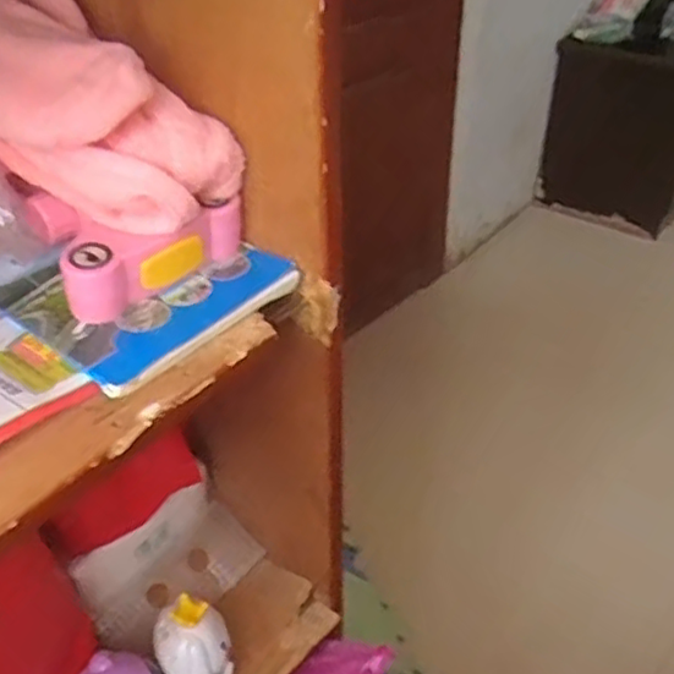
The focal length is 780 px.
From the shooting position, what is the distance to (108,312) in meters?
0.421

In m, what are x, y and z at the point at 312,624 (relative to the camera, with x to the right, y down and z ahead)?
(-0.020, 0.235, 0.635)

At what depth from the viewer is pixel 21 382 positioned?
1.274ft

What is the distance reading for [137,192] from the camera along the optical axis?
39.7 cm

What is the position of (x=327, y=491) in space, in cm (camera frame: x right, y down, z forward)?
(-0.7, 11.4, 57.2)

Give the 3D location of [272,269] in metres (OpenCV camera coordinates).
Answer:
(-0.039, -0.040, 0.461)

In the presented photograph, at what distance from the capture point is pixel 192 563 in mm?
644

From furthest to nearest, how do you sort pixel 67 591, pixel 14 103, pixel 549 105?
pixel 549 105, pixel 67 591, pixel 14 103

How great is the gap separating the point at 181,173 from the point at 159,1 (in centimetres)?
10.2

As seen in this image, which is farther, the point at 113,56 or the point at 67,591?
the point at 67,591

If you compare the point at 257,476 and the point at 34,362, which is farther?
the point at 257,476

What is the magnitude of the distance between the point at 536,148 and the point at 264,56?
2.250m

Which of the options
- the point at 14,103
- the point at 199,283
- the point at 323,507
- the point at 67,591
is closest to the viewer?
the point at 14,103

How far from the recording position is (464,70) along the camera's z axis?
2423 mm

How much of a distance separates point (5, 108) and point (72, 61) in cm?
4.3

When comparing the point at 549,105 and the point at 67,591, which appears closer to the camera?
the point at 67,591

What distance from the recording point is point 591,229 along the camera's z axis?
2.230 meters

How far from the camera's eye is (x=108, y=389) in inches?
15.15

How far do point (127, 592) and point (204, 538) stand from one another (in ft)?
0.266

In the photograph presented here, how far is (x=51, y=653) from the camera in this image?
1.665 feet

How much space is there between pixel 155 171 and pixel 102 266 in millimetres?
57

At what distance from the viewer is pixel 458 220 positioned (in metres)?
2.012

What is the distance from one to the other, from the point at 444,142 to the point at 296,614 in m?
1.346
